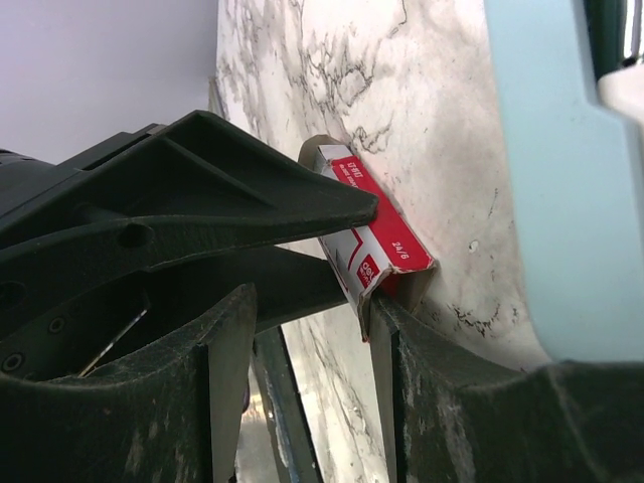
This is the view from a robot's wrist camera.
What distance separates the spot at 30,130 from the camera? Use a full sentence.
Relative to the camera, the spot at 30,130 sits at a depth of 0.566 metres.
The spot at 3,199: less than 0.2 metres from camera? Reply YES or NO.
YES.
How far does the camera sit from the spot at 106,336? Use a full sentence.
Relative to the camera, the spot at 106,336 sits at a depth of 0.147 metres.
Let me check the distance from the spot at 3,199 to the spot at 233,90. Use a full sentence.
A string stretched from the spot at 3,199 to the spot at 233,90 would measure 0.350 metres.
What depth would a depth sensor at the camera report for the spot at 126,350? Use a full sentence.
The estimated depth of the spot at 126,350 from the camera is 0.147 metres.
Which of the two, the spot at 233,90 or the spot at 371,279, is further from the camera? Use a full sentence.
Of the spot at 233,90 and the spot at 371,279, the one farther from the camera is the spot at 233,90.
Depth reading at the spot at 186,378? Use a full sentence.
The spot at 186,378 has a depth from the camera of 0.078 metres.
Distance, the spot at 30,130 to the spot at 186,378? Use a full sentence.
The direct distance between the spot at 30,130 and the spot at 186,378 works out to 0.660 metres.
